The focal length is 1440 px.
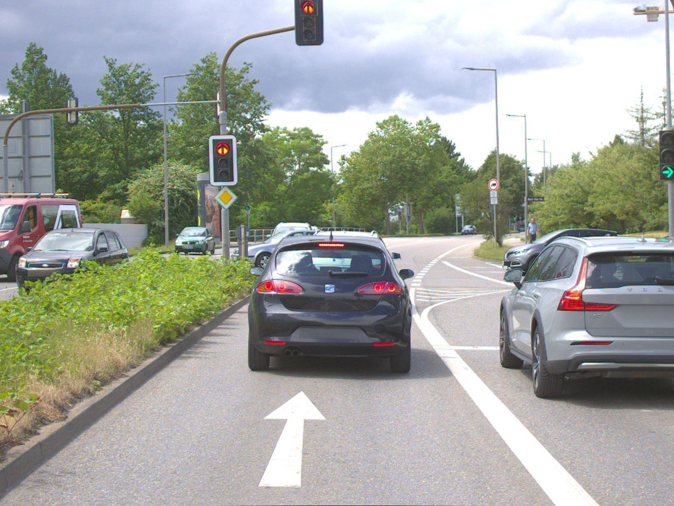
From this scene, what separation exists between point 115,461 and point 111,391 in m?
2.78

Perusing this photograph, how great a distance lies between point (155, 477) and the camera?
904 centimetres

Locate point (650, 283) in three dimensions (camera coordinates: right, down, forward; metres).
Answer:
(2.99, 0.29, 13.76)

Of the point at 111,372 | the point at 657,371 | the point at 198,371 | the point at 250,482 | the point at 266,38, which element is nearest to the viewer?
the point at 250,482

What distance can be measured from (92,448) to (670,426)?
4602mm

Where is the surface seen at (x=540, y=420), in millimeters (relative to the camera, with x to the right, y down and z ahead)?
(1691, 1377, 11987)

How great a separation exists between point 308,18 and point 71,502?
24980 mm

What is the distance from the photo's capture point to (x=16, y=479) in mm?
8415

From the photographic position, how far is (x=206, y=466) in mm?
9519

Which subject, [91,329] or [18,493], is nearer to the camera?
[18,493]

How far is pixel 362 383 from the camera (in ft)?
48.3

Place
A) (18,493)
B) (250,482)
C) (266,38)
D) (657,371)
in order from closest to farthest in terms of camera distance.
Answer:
1. (18,493)
2. (250,482)
3. (657,371)
4. (266,38)

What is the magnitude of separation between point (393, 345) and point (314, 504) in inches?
253

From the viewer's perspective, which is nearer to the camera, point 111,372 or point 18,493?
point 18,493

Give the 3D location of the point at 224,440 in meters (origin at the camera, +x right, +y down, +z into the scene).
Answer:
(-0.83, 1.36, 10.61)

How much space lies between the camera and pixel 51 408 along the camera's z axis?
10.4 meters

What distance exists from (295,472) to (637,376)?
3.87 meters

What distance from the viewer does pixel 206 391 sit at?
13.9 meters

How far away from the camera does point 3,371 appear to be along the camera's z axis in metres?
11.5

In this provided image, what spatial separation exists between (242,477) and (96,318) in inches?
274

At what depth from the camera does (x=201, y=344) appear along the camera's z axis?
1837 centimetres

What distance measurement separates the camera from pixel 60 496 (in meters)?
8.39

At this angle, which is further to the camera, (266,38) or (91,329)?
(266,38)
